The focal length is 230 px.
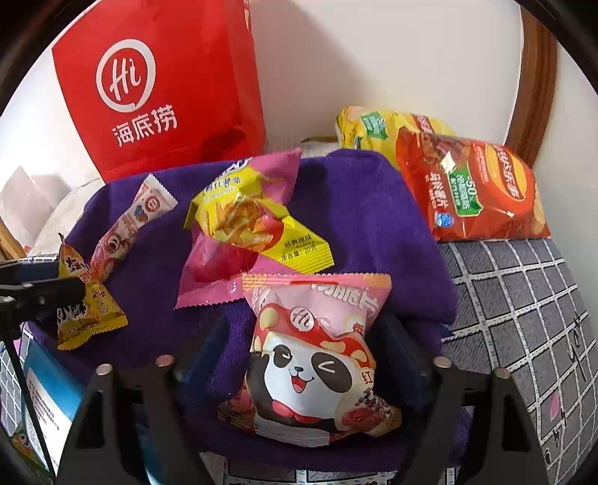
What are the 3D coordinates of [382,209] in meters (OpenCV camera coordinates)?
(0.054, -0.031, 0.149)

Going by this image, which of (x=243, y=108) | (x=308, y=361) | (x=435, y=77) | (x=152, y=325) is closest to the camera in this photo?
(x=308, y=361)

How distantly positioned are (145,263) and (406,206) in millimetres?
206

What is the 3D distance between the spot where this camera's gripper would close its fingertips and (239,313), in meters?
0.041

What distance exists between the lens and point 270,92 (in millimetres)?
257

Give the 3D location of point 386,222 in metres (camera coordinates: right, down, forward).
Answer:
(0.054, -0.021, 0.143)

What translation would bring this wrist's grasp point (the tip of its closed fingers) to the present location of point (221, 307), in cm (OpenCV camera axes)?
(-5.3, -0.3, 0.7)

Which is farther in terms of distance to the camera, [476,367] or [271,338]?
[476,367]

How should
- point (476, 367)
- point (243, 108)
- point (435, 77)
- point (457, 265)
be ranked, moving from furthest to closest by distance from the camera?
point (435, 77) > point (243, 108) > point (457, 265) > point (476, 367)

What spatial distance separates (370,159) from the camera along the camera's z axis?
6.80 inches

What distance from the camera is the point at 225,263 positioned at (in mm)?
131

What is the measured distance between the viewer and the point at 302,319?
85 mm

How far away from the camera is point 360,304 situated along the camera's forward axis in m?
0.099

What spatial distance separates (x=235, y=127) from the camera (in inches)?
7.48

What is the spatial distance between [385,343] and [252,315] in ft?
0.260

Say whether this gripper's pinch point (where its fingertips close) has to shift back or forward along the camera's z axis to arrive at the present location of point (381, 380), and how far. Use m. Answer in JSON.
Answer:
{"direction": "back", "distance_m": 0.039}

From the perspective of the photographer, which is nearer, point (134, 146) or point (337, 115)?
point (134, 146)

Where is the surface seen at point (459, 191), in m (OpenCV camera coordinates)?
(0.125, -0.051, 0.149)

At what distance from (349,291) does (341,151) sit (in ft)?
0.473

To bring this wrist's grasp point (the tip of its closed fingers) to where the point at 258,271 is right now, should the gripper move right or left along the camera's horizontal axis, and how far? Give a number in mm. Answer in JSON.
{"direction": "left", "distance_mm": 28}

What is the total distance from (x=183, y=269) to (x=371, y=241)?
12.8cm

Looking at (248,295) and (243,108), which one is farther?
(243,108)

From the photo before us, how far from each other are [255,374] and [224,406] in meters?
0.023

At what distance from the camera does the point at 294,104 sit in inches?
10.80

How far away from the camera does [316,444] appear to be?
0.064m

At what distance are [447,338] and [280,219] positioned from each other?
12.8 centimetres

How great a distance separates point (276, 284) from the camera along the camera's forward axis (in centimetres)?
10.6
